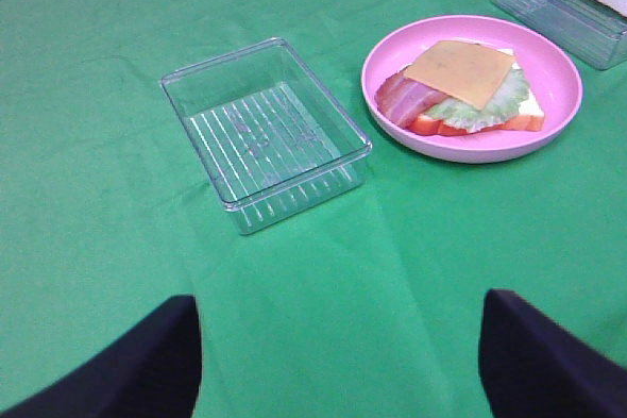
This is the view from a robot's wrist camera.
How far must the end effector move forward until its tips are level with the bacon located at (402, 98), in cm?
40.1 cm
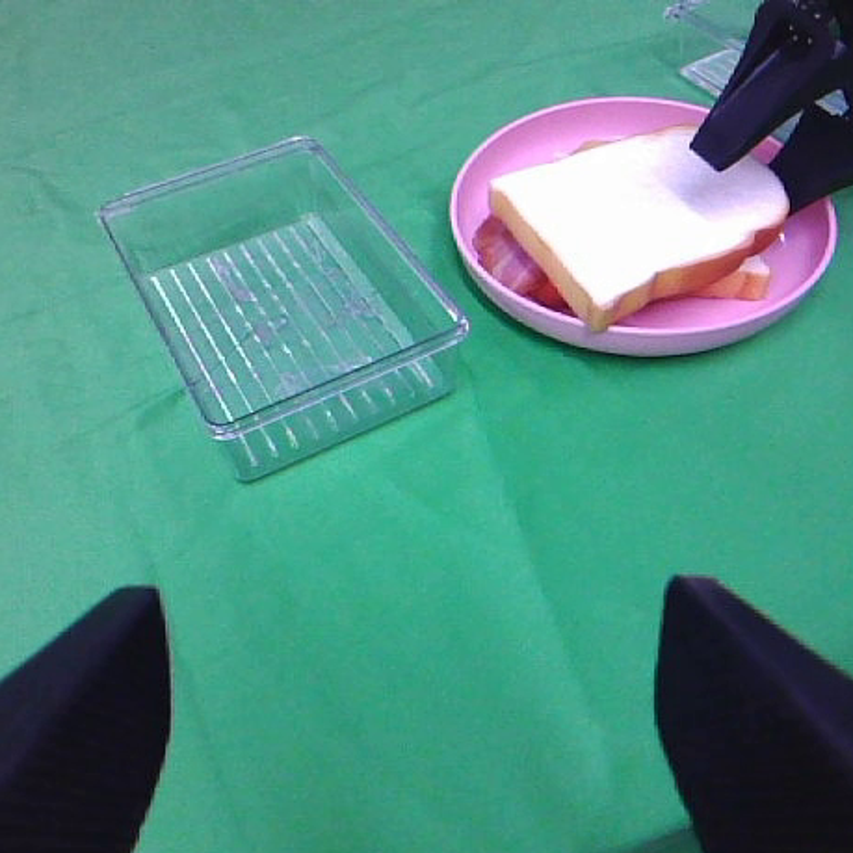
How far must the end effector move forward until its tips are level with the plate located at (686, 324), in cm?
36.7 cm
